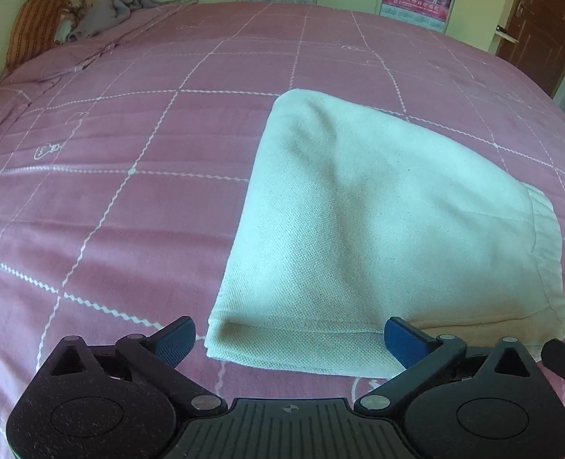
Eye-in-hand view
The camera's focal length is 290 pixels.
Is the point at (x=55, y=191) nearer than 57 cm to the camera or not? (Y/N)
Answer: Y
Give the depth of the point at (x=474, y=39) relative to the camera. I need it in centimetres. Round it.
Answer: 114
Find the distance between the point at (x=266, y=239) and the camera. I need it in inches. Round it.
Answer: 8
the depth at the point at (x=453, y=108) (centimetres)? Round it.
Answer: 40
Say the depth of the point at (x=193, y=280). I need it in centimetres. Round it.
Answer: 22
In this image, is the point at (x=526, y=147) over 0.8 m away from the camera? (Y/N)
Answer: N
